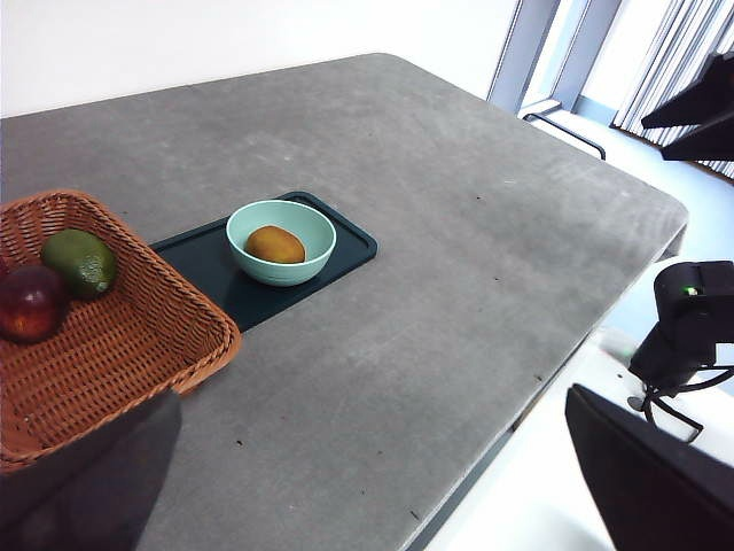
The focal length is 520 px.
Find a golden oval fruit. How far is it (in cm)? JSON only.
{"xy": [275, 243], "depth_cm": 57.4}
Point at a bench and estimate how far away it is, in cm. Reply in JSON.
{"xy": [436, 207], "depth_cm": 78.8}
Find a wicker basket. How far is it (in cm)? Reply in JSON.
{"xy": [103, 332], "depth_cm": 48.9}
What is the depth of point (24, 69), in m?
0.72
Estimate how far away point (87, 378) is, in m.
0.45
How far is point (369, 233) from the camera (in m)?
0.71
